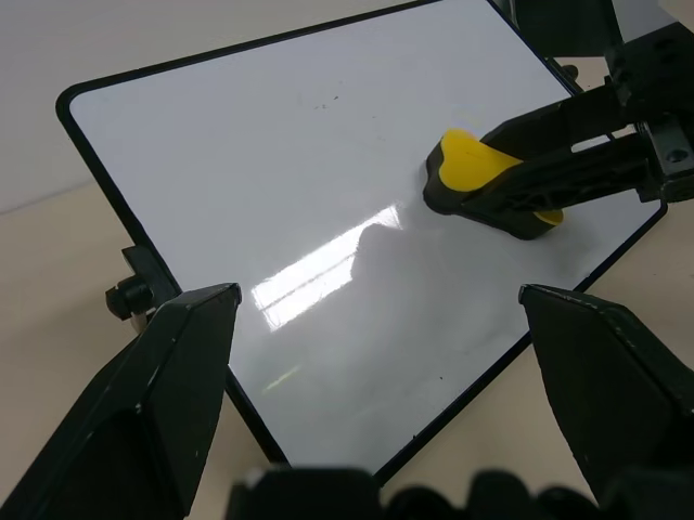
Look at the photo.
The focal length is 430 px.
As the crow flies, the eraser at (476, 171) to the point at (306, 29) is 5 in.
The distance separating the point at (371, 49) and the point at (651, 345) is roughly 9 in.
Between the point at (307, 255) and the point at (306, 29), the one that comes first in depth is the point at (307, 255).
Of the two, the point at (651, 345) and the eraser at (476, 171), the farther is the eraser at (476, 171).
